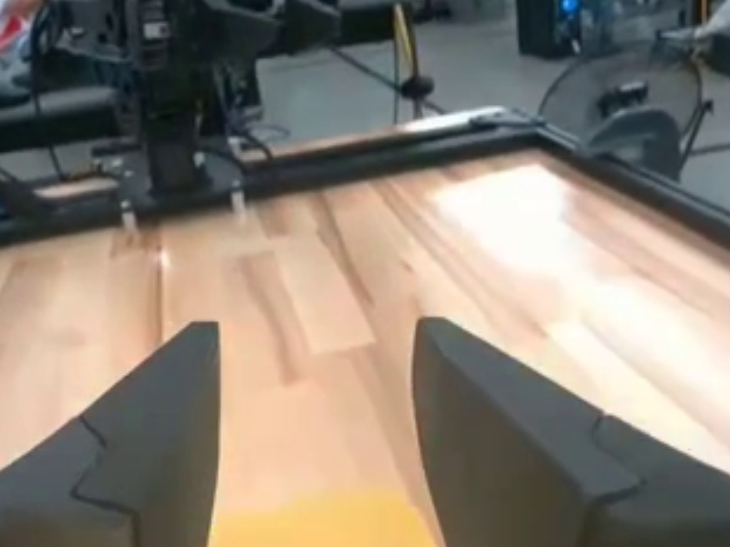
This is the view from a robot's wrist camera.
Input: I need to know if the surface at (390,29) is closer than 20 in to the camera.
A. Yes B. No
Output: B
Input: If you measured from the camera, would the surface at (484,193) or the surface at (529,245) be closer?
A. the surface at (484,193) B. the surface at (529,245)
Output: B
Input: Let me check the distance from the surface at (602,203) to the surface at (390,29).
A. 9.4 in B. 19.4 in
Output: B
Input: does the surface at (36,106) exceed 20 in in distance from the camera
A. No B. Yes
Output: B
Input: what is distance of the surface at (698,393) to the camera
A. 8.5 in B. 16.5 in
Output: B
